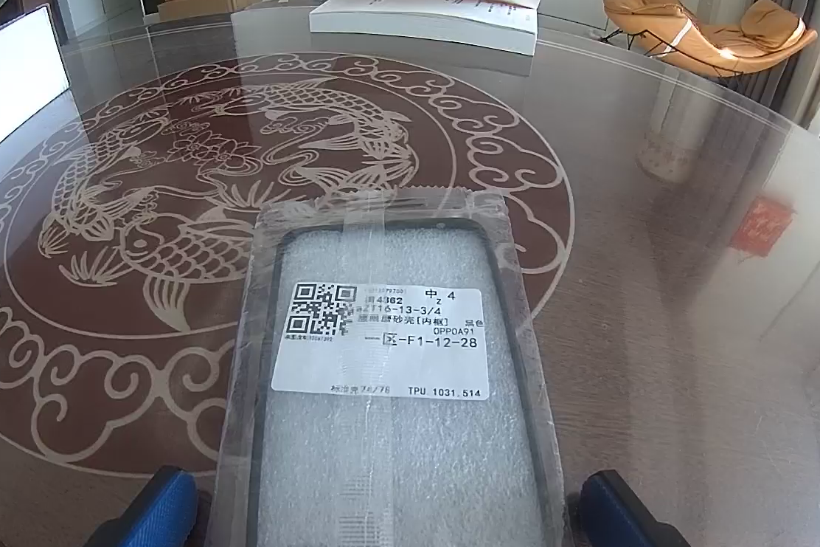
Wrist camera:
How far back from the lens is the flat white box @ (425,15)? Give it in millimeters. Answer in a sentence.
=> Along the camera's viewing axis, the flat white box @ (425,15) is 317 millimeters out.
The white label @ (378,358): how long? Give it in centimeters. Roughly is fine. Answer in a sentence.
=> End to end, the white label @ (378,358) spans about 6 centimeters.
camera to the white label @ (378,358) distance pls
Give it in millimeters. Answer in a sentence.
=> The white label @ (378,358) lies at roughly 124 millimeters from the camera.
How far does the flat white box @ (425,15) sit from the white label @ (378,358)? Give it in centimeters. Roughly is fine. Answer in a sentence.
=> The real-world distance between the white label @ (378,358) and the flat white box @ (425,15) is approximately 35 centimeters.
